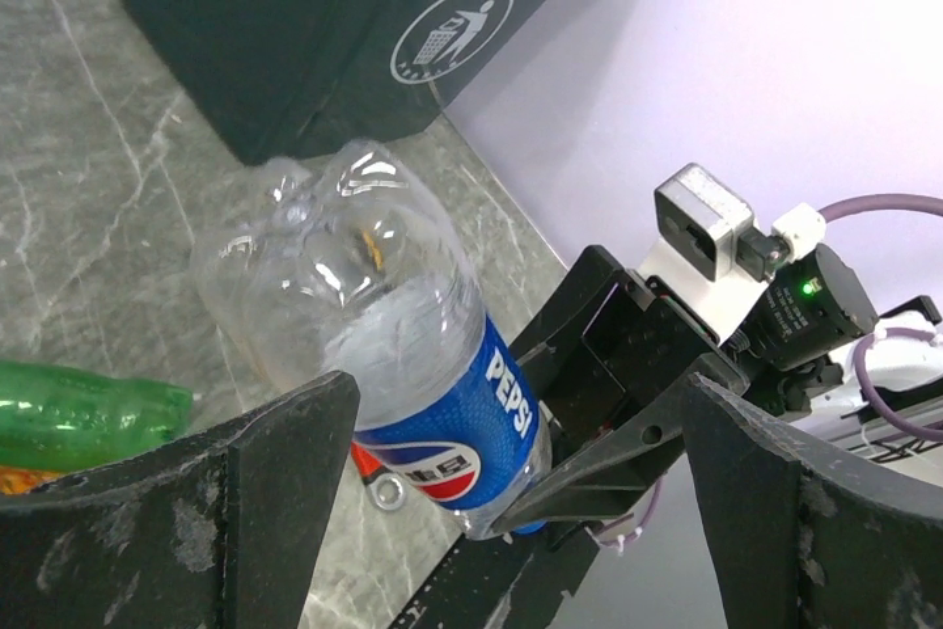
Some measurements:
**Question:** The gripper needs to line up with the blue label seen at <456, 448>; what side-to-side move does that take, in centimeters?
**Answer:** 2.1 centimeters left

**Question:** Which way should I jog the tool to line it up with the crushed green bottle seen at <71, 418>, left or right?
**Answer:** left

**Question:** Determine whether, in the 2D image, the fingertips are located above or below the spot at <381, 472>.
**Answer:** above

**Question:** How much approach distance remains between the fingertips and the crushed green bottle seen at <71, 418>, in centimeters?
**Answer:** ~7.1 centimeters

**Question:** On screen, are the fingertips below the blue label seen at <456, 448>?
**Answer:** no

